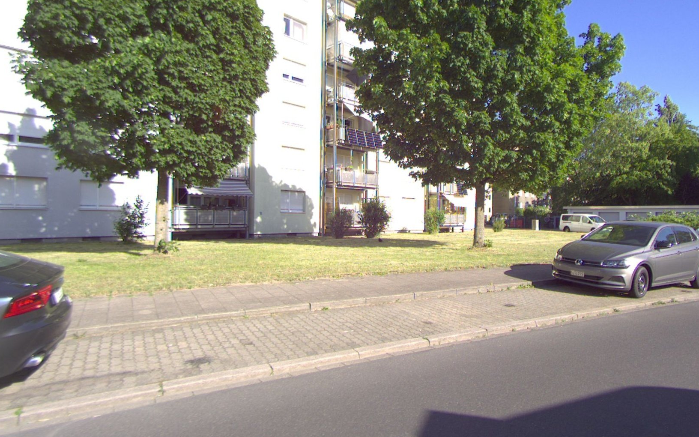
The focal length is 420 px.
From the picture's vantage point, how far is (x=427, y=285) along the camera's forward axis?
27.1 feet

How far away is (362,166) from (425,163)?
17636 millimetres

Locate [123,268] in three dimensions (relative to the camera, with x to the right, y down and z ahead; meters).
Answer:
(-5.12, 1.09, 9.87)

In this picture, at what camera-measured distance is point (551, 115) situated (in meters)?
12.6

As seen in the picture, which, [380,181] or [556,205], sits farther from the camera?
[556,205]

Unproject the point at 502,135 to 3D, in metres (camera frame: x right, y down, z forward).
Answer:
(4.77, -2.49, 12.88)

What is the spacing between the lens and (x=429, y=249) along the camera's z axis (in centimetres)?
1489

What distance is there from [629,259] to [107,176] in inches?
508

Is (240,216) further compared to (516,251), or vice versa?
(240,216)

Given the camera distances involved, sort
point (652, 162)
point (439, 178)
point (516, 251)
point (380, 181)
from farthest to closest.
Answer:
point (652, 162) > point (380, 181) > point (439, 178) > point (516, 251)

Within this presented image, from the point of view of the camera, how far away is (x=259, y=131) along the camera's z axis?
86.3 ft

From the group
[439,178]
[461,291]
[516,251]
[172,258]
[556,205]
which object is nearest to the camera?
[461,291]

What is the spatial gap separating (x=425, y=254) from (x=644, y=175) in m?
46.6

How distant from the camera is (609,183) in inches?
1940

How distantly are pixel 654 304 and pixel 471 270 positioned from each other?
3.82 m

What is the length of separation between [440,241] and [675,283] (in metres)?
10.2

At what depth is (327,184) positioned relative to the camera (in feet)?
97.2

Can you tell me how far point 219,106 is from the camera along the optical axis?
10607 mm

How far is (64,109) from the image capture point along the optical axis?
9.75m

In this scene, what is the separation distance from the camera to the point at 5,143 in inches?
765

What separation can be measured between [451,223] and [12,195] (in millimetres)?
31390

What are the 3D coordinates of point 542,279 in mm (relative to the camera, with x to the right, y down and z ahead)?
(4333, 1307, 9261)

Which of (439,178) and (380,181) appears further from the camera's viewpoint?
(380,181)
